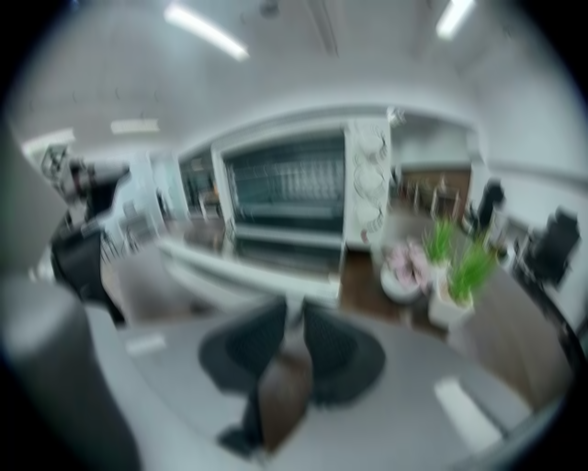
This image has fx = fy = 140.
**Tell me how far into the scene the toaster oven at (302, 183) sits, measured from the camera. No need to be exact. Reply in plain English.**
The distance from the camera to the toaster oven at (302, 183) is 50 cm.

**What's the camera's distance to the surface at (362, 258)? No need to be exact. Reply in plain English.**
The z-distance from the camera to the surface at (362, 258) is 26 cm.

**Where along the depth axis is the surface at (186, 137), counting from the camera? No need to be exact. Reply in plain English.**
The distance between the camera and the surface at (186, 137) comes out to 290 cm.

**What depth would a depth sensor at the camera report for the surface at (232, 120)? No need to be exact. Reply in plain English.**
Judging by eye, the surface at (232, 120) is 239 cm from the camera.

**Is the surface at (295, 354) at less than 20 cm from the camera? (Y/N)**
Y

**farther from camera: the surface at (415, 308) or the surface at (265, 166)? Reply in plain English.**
Measured from the camera, the farther of the surface at (415, 308) and the surface at (265, 166) is the surface at (265, 166).

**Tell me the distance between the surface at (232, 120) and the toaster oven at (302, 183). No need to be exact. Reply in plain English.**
The surface at (232, 120) and the toaster oven at (302, 183) are 329 cm apart.

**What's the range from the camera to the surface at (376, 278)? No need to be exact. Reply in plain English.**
The camera sees the surface at (376, 278) at a depth of 21 cm.

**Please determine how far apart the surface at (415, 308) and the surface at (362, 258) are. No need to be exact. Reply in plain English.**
The vector from the surface at (415, 308) to the surface at (362, 258) has a length of 14 cm.

